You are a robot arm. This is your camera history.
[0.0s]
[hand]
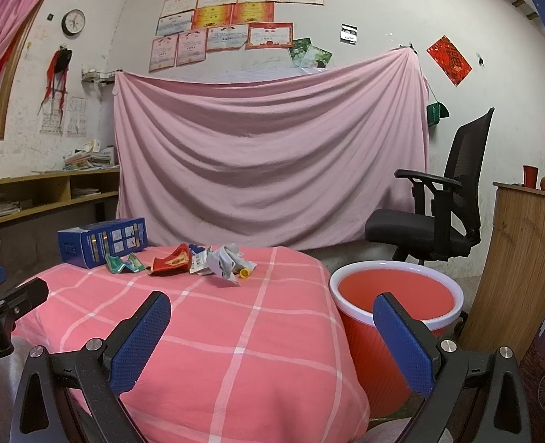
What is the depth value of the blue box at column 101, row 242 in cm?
39.5
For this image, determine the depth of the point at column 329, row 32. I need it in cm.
110.3
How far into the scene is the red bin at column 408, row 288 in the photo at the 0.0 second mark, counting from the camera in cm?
48.5
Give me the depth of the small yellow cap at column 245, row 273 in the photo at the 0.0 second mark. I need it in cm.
42.2
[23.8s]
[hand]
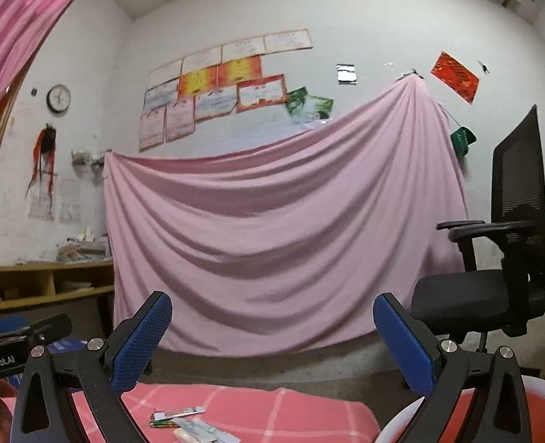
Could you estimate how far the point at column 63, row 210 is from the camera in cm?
102.2
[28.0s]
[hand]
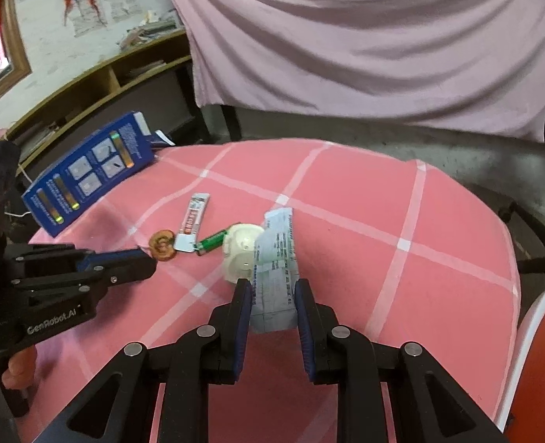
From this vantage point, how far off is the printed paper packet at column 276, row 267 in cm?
13.4
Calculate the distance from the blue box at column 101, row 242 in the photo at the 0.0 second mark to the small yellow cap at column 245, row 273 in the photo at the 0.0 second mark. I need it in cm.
30.0
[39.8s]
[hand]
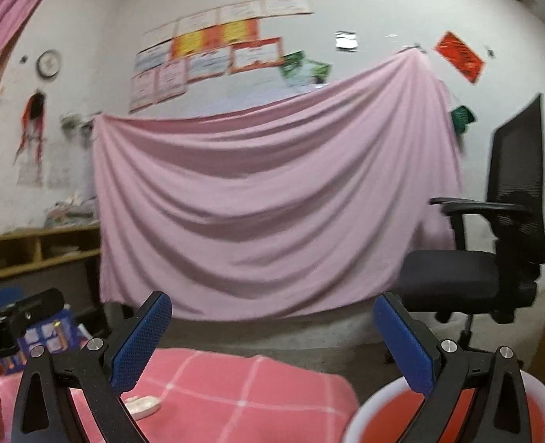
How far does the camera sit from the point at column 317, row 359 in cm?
99.3
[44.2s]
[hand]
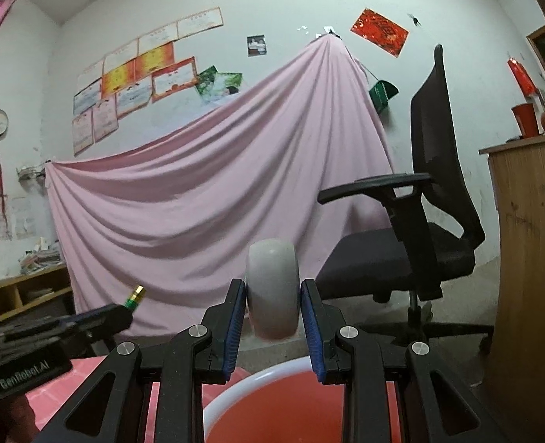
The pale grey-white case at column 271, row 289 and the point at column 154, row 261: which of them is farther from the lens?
point at column 154, row 261
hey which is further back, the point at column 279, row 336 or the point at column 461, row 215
point at column 461, row 215
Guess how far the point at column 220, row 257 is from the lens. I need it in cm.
104.6
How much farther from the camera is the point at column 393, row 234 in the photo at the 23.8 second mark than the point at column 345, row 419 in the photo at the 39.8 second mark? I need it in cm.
74.4
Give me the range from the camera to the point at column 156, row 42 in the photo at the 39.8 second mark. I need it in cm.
111.0
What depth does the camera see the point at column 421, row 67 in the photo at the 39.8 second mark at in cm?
87.3
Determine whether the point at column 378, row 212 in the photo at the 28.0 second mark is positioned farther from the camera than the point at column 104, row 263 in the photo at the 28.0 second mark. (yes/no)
yes
